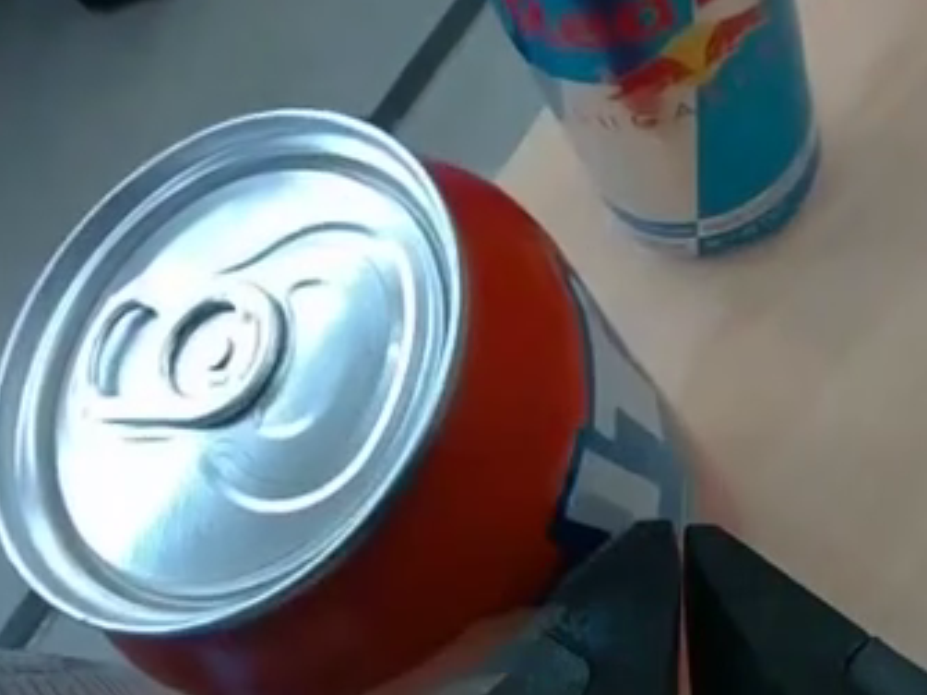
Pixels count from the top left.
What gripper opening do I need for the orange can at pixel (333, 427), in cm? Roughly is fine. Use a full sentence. The orange can at pixel (333, 427) measures 7 centimeters across.
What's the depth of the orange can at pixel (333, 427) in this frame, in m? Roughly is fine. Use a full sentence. Seen from the camera, the orange can at pixel (333, 427) lies at a depth of 0.10 meters.
